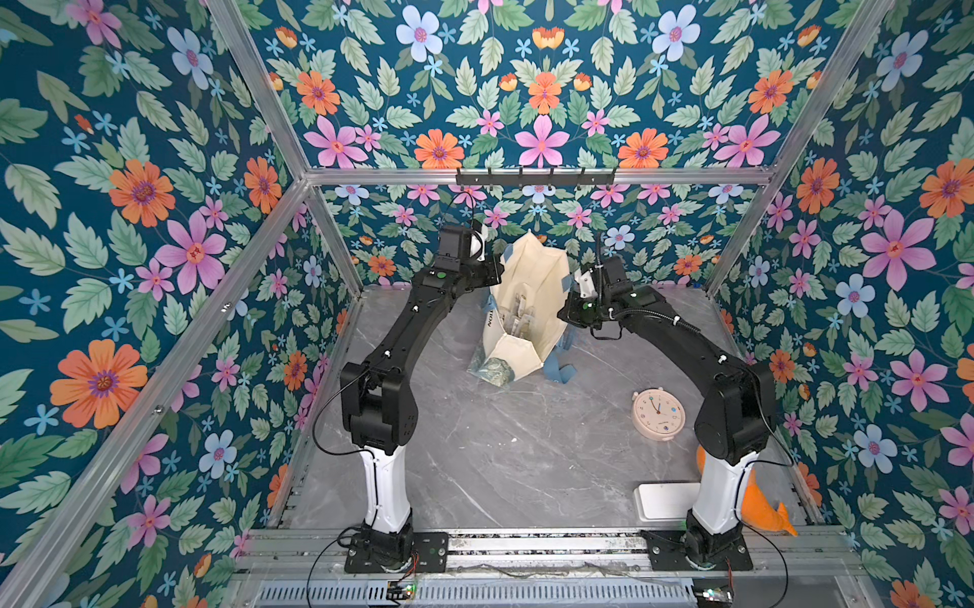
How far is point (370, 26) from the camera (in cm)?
71.4
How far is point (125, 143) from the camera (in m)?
0.544
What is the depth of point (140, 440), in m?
0.528
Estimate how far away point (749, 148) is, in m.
0.907
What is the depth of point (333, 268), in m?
1.155
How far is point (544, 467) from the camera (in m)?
0.869
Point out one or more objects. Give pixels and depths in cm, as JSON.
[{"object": "aluminium base rail", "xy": [272, 568], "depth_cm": 75.1}, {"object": "pink round alarm clock", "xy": [658, 413], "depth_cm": 92.4}, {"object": "black hook rail", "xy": [490, 178], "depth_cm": 94.4}]
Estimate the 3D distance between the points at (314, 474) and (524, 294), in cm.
70.9
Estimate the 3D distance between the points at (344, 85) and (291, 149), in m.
0.209
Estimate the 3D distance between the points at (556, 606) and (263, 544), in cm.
61.3
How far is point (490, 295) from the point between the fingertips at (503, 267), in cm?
9.6
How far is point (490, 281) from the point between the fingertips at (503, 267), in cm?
10.4
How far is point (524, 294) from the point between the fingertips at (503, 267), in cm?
23.1
